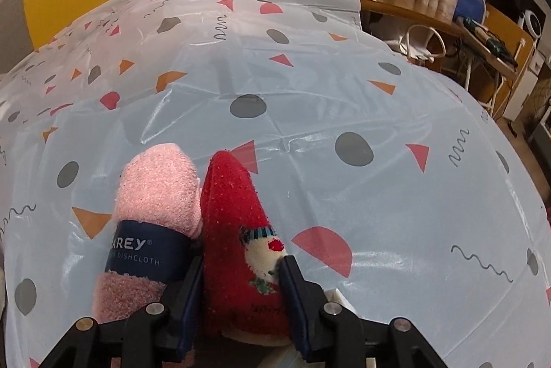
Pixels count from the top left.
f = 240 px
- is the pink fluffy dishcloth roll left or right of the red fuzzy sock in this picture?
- Left
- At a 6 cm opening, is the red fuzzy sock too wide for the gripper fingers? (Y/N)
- N
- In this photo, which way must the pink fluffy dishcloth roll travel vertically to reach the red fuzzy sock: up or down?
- Down
